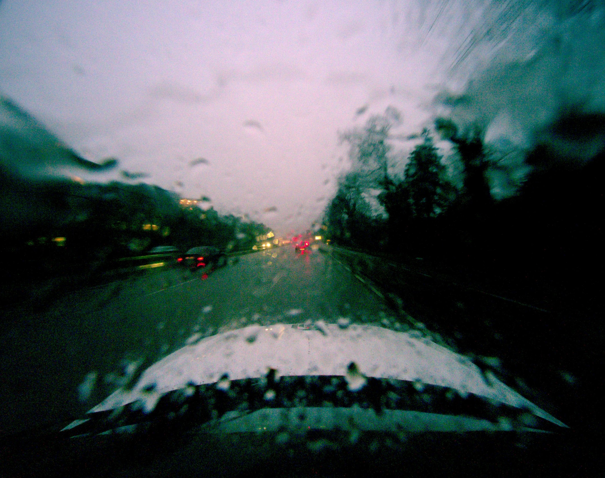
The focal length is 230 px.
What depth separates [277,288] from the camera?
6978 mm

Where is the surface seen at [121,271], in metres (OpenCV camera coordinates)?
(-10.52, 1.90, 12.88)

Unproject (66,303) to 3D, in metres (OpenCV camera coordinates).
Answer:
(-6.61, 1.79, 6.24)

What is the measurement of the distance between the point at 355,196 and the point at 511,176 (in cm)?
2385

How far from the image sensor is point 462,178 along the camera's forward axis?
89.0ft

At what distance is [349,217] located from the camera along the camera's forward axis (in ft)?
204

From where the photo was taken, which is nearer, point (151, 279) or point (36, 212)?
point (151, 279)

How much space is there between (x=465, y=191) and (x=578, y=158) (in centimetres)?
895

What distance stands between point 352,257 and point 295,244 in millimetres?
9690

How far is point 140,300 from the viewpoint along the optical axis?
639 centimetres

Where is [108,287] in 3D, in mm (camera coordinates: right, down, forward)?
(-7730, 1902, 8828)

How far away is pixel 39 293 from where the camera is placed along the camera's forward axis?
768 cm

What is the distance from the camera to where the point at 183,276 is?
1133 centimetres

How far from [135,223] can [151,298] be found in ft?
138

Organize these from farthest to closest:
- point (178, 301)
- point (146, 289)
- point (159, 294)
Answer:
point (146, 289)
point (159, 294)
point (178, 301)

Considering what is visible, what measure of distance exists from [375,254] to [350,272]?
541 inches

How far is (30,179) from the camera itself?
23568 millimetres

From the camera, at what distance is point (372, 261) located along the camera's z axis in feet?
47.9

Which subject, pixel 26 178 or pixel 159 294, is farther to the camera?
pixel 26 178

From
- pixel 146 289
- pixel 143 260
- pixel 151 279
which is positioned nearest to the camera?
pixel 146 289

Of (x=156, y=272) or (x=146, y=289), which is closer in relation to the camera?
(x=146, y=289)

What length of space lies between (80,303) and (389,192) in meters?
31.3

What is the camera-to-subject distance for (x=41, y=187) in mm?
25216
